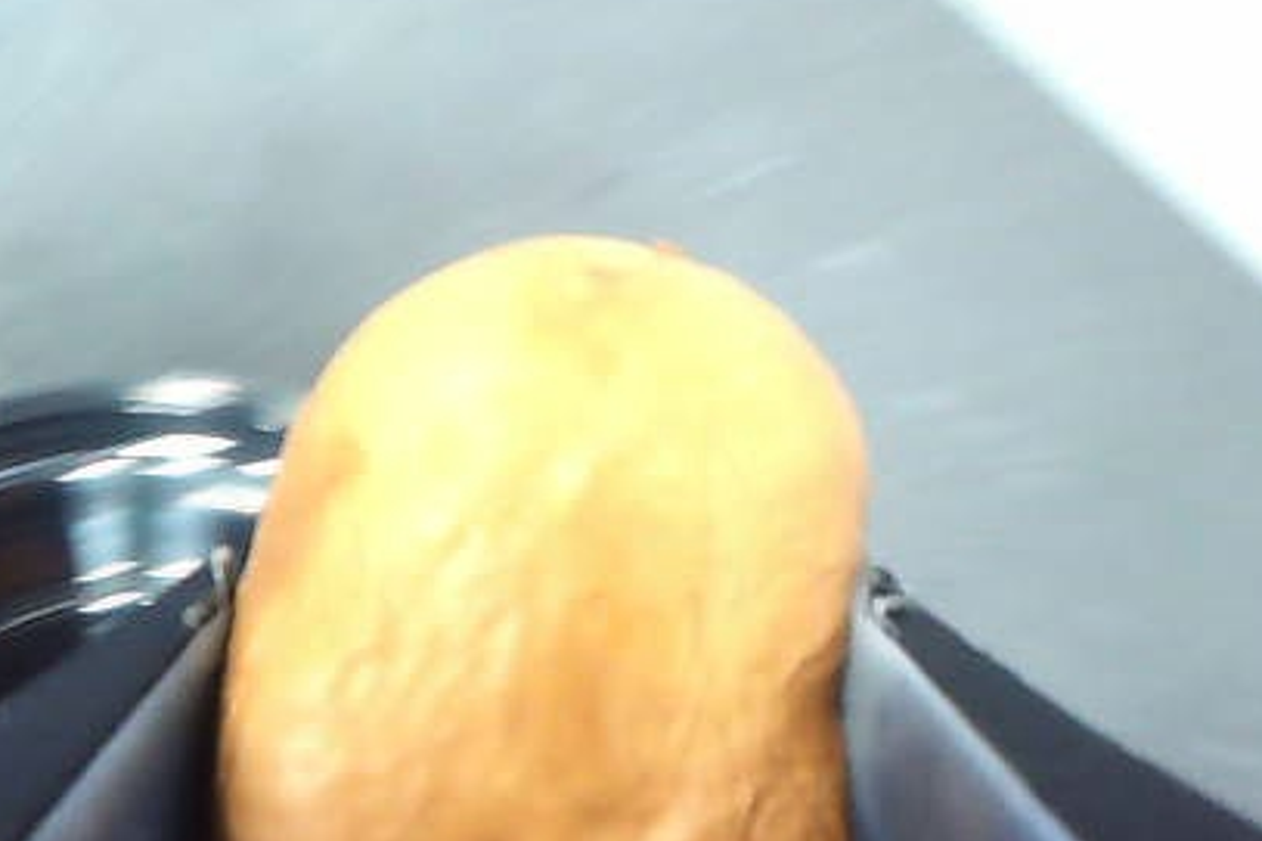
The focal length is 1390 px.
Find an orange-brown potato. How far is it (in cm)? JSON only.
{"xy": [531, 668], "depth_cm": 10.6}
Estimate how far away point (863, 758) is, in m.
0.126
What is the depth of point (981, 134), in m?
0.712
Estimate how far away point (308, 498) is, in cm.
11.9
